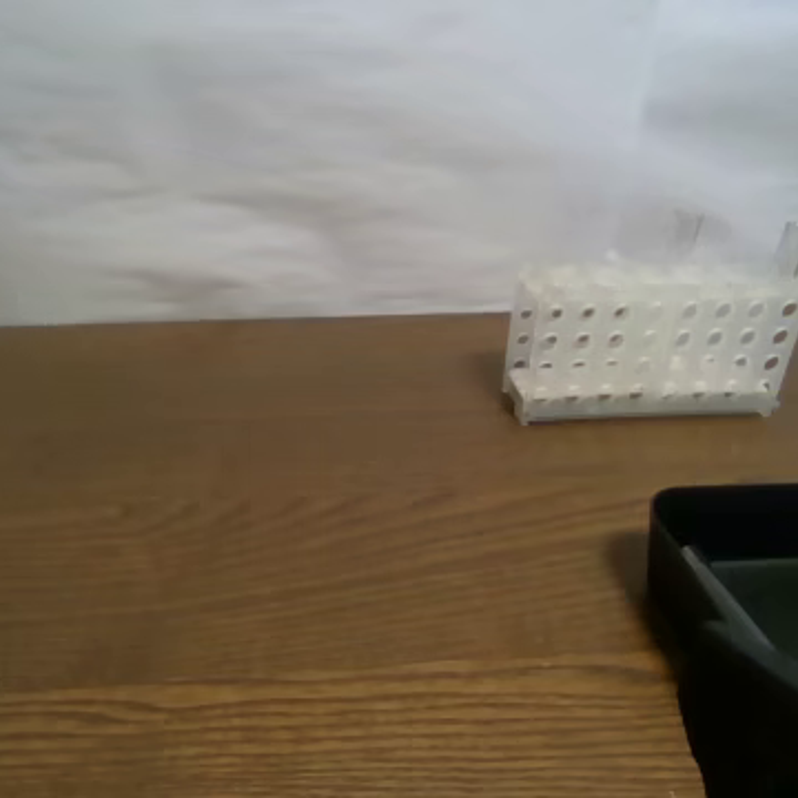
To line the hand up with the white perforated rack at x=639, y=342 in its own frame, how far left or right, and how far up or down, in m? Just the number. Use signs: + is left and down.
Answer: (-0.192, 0.097)
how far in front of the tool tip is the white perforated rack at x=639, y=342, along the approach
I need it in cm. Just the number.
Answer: 36.7
